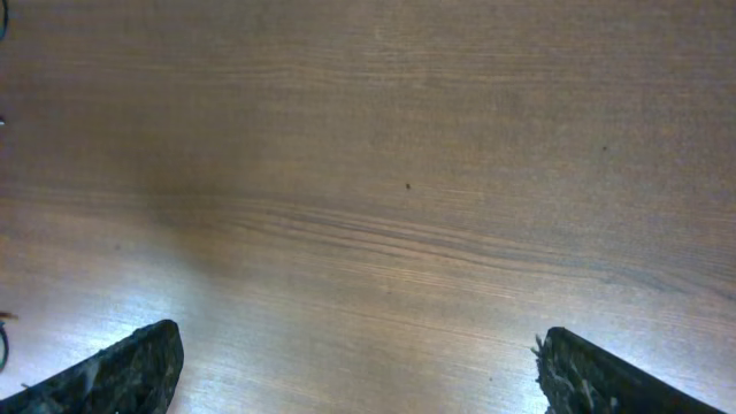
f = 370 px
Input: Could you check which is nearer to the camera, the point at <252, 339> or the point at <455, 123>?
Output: point at <455, 123>
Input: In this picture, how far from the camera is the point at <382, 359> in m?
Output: 0.390
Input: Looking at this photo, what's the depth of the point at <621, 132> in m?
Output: 0.329
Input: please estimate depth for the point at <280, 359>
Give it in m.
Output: 0.419
